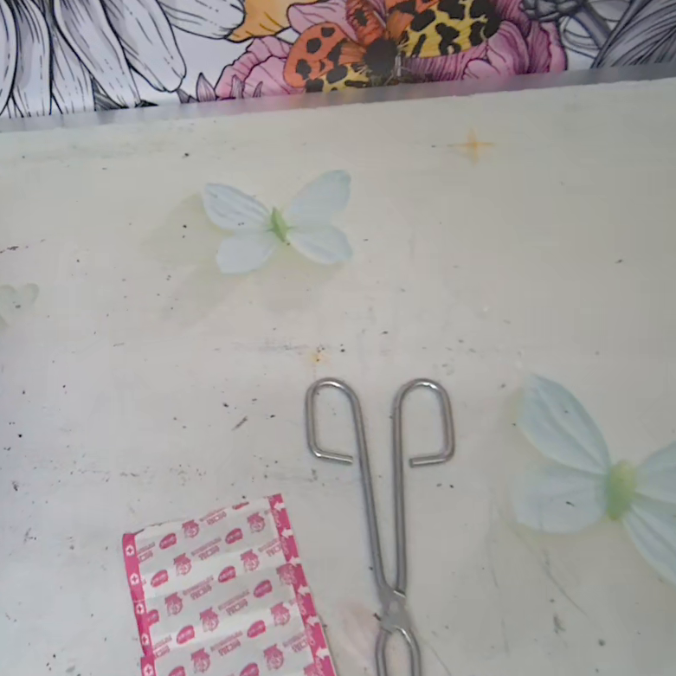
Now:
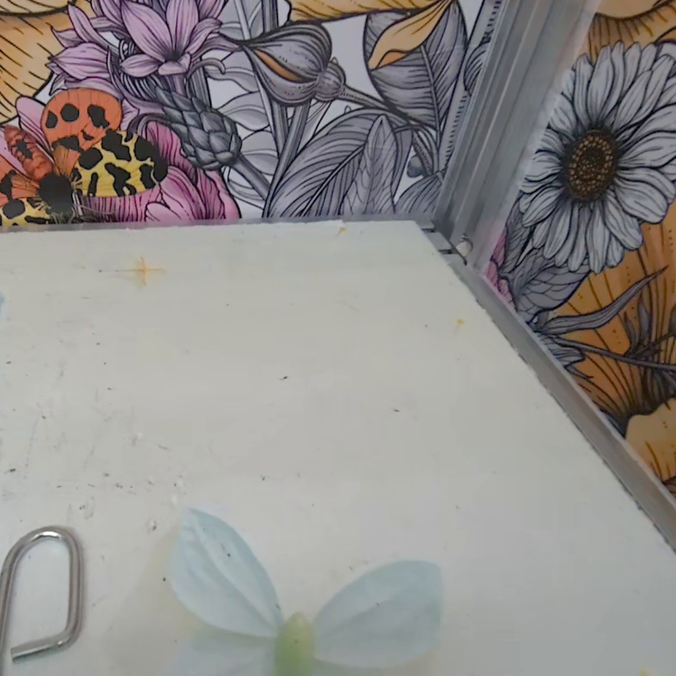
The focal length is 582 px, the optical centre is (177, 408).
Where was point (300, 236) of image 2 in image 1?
[644, 98]
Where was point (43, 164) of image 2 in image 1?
[375, 30]
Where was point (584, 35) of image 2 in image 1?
out of view
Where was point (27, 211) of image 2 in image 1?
[348, 76]
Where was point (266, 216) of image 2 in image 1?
[597, 67]
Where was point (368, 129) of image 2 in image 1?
out of view
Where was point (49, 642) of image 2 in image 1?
[433, 458]
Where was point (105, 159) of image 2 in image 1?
[437, 20]
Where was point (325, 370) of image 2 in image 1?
[661, 255]
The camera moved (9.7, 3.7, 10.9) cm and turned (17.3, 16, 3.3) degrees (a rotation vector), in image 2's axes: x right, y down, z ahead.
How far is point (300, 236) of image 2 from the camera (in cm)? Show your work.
Same point in image 1: (644, 98)
Lens distortion: small, but non-square pixels can throw off triangulation
Estimated depth: about 39.9 cm
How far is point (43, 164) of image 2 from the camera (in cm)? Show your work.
Same point in image 1: (375, 30)
Lens distortion: small, but non-square pixels can throw off triangulation
Estimated depth: about 41.2 cm
